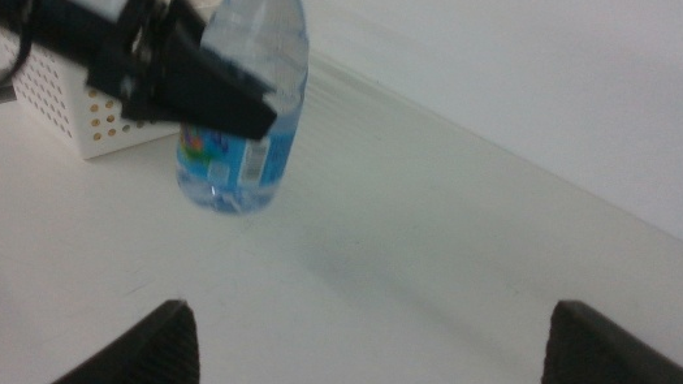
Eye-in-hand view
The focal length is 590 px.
The straight-line distance between point (526, 233) and the bottle located at (256, 42) is 15.1 inches.
Along the viewing axis, point (389, 369) lies beyond the bottle located at (256, 42) by 4.9 inches.
In camera coordinates, point (27, 206) has a depth of 21.0 inches.
Between point (405, 126) and point (526, 233), the one lying at greater depth is point (405, 126).
The z-distance from the camera to point (550, 197) is 25.6 inches.
The distance between the lens and point (415, 35) is 30.8 inches.
From the viewpoint of this photo, point (42, 219) is 20.5 inches away.
